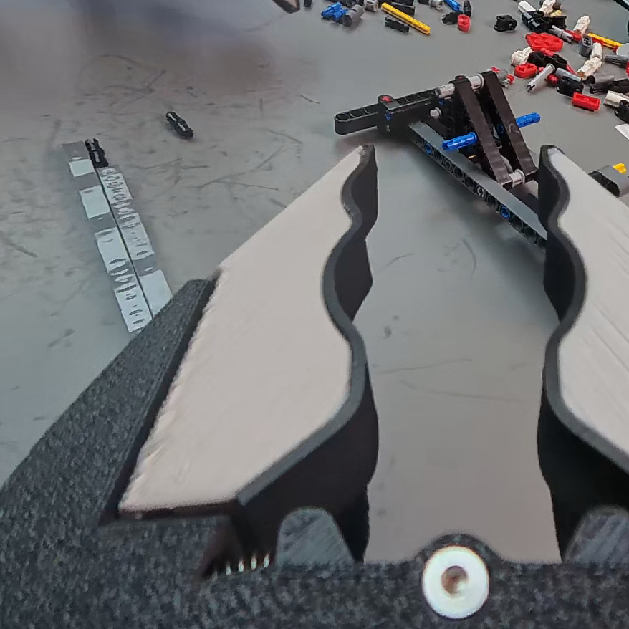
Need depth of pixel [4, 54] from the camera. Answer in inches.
12.2 inches.
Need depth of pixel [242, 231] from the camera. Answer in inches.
9.6 inches.
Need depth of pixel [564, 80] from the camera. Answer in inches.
11.8 inches.
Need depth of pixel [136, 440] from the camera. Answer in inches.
3.1 inches.
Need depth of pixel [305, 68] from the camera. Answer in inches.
12.2 inches.
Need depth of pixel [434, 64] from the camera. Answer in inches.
12.5 inches.
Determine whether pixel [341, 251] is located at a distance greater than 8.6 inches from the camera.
No.
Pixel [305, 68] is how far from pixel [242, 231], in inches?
4.8 inches.
